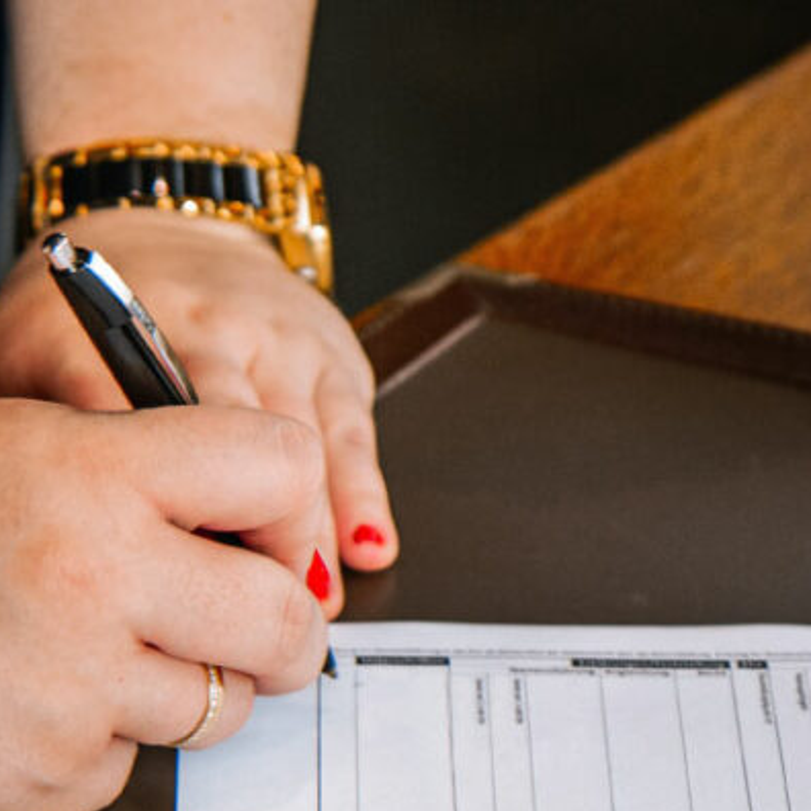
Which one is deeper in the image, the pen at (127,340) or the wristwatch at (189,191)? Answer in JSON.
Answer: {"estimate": "wristwatch"}
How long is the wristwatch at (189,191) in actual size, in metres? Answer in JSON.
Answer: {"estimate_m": 0.071}
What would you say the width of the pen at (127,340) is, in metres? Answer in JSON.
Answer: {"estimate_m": 0.012}
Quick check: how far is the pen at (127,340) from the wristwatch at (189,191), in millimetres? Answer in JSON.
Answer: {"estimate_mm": 124}
